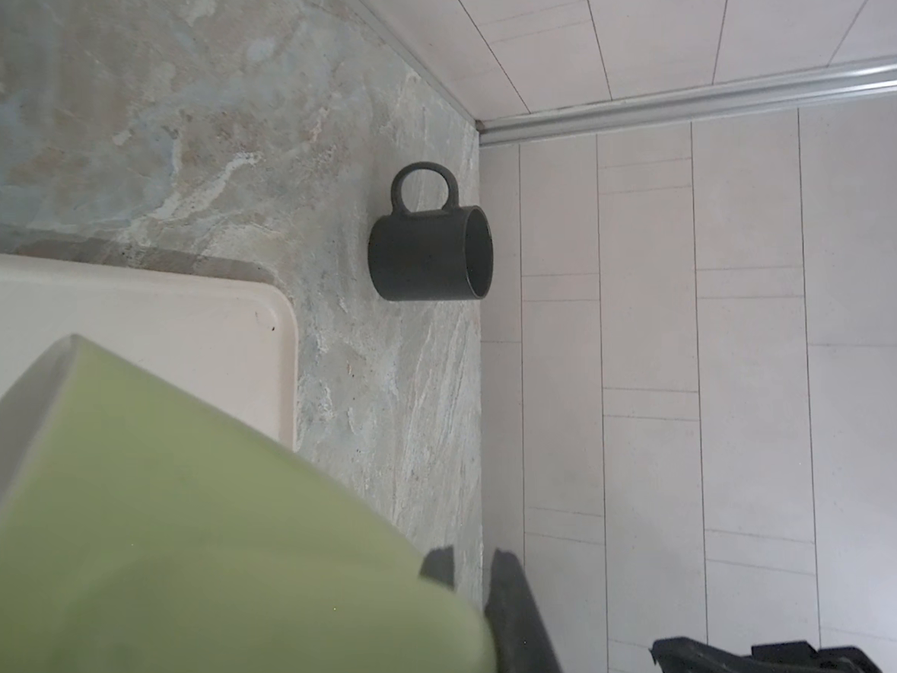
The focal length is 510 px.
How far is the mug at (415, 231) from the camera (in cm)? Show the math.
True span ≈ 11.4 cm
Endpoints: (371, 231), (489, 231)
Span in pixels = 489 − 371 = 118 px
Distance from the camera = focal length × true span / span in pixels = 510 × 11.4 / 118 = 49.3 cm
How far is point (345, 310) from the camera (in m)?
0.439
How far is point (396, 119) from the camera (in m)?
0.530
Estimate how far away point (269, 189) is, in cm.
35.8
